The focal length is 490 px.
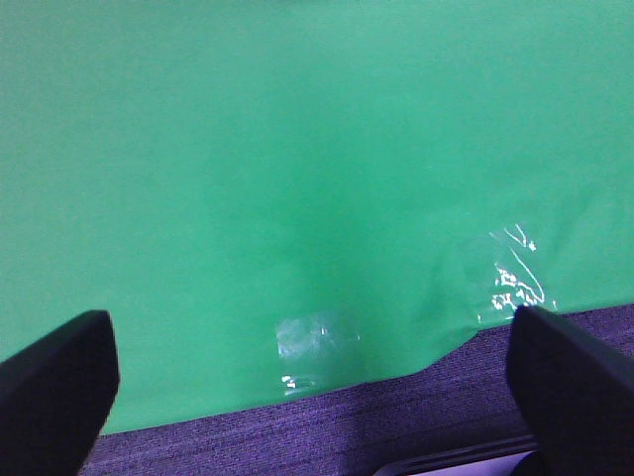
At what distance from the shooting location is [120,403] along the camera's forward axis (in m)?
0.35

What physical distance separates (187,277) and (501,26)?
0.36 m

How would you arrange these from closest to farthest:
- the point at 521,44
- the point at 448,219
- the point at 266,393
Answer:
the point at 266,393 < the point at 448,219 < the point at 521,44

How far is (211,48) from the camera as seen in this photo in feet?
1.48

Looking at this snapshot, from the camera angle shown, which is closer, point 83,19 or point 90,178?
point 90,178

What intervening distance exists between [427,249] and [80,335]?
31.4cm

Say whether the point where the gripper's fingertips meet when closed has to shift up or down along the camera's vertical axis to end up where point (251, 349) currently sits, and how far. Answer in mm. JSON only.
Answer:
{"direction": "down", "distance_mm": 66}

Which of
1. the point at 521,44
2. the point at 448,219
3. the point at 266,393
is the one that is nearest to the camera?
the point at 266,393

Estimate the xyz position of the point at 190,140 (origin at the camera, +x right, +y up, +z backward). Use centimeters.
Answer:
(-10.7, 6.5, -42.1)

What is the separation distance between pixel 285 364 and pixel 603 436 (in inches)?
11.27

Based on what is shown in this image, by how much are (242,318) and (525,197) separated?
0.805ft

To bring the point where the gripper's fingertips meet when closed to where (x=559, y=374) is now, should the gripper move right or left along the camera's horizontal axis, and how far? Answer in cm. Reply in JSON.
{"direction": "right", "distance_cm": 5.0}

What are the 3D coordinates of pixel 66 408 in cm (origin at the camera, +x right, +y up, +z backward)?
(-4.9, -3.8, -9.8)

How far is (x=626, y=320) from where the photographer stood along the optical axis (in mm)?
376

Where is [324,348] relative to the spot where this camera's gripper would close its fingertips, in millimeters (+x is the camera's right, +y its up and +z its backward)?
(7, -65, -238)

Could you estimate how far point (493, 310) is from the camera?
0.37 metres

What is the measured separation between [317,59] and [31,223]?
0.28 meters

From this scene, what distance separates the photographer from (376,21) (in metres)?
0.46

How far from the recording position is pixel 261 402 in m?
0.35

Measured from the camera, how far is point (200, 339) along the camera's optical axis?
36.3 cm

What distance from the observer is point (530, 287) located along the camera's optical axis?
374 mm

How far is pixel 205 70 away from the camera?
44.4cm

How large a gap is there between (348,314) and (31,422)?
294 mm

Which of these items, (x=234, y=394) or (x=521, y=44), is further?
(x=521, y=44)

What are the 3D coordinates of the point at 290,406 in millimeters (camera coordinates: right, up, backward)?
(-18, -142, -369)

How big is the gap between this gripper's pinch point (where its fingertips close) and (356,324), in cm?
25.1
